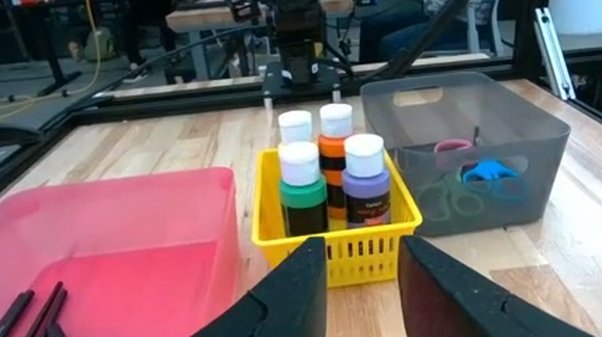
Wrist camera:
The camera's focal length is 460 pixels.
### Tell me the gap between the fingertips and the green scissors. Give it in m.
Roughly 0.264 m.

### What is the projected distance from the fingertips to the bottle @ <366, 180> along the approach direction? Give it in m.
Approx. 0.199 m.

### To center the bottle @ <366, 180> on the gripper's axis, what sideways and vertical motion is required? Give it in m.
To center the bottle @ <366, 180> on the tool axis, the gripper moves 0.017 m right and 0.053 m down.

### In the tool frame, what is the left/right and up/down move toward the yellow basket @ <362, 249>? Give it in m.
The gripper should go 0.014 m right and 0.096 m down.

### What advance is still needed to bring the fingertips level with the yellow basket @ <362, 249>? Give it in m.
Roughly 0.180 m ahead of the tips.

